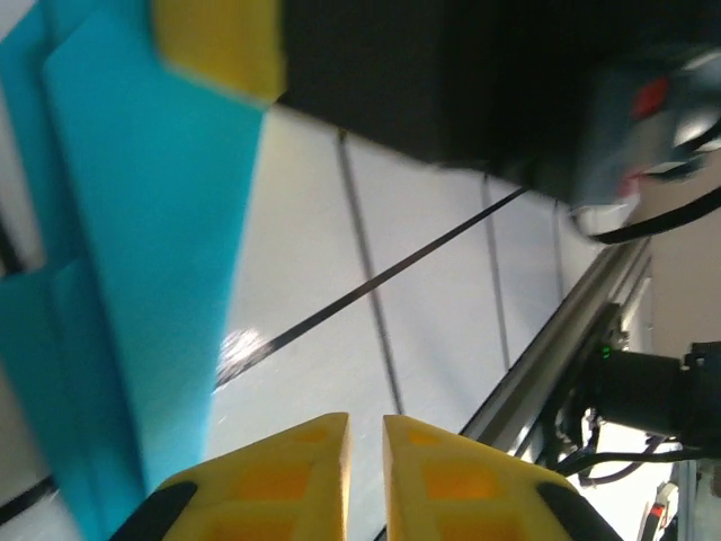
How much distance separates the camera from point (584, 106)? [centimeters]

I'd estimate 7.2cm.

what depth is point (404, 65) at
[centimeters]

About 8.4cm from the camera.

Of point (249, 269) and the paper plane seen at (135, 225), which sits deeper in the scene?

It would be point (249, 269).

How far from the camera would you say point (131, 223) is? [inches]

It's roughly 4.1in from the lens.

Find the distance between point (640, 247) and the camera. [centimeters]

That's 55.3cm.

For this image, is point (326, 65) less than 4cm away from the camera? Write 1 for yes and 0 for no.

0

